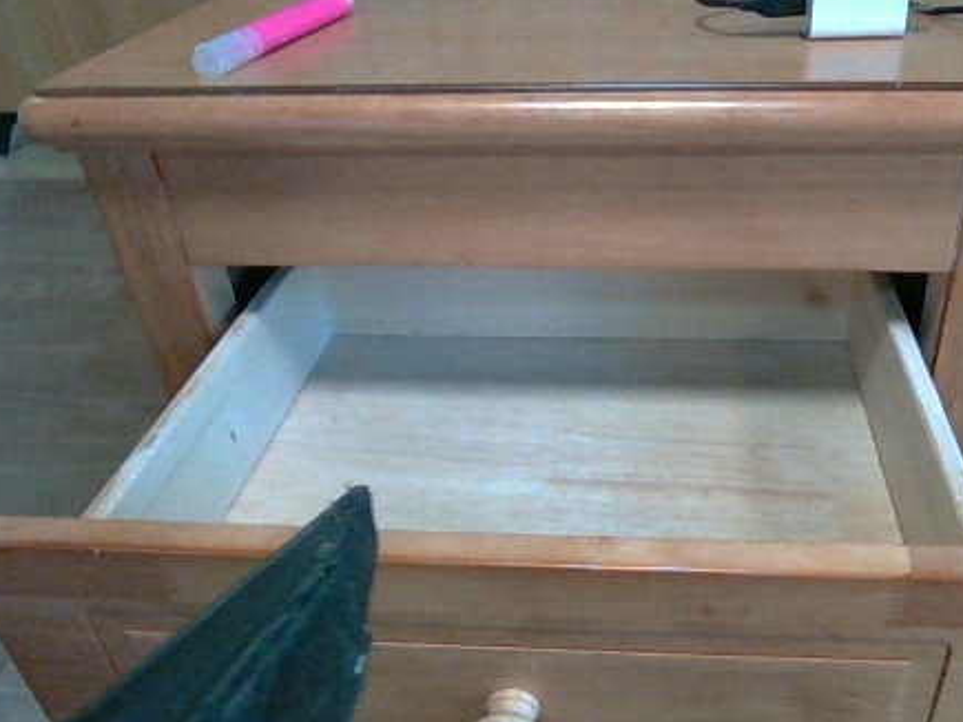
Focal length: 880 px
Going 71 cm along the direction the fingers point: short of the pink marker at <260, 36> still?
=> nope
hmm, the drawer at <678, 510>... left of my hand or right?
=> Right, judging by the image.
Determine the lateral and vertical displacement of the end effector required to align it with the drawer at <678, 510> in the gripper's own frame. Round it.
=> It's 3 cm to the right and 23 cm down.
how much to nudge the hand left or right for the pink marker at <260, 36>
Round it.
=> Maybe 18 cm to the left.
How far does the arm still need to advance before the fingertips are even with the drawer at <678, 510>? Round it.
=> 25 cm forward.
